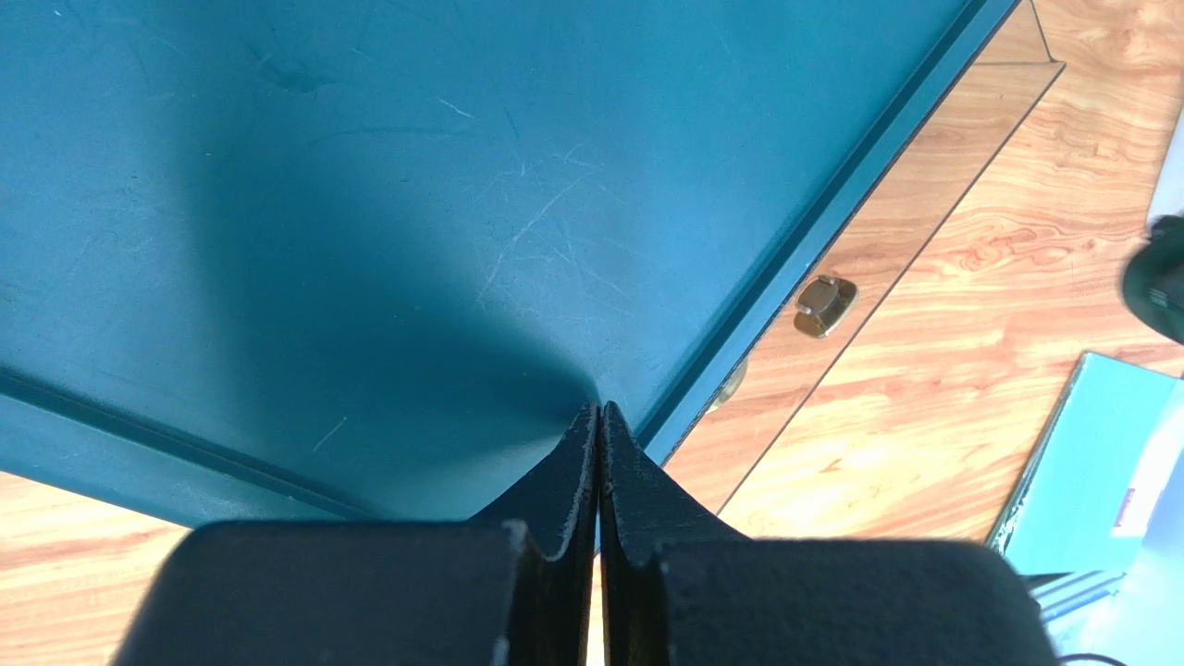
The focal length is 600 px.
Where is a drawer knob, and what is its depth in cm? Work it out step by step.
Location: (828, 297)
Endpoints: (802, 331), (842, 278)
Size in the image = √((842 − 802)² + (331 − 278)²) = 66 px
Physical size ≈ 4.3 cm
Distance from the camera = focal length × physical size / size in the image = 600 × 4.3 / 66 = 39.1 cm
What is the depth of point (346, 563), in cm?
3.3
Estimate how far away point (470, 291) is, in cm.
12.7
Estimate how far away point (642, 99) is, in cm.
12.8
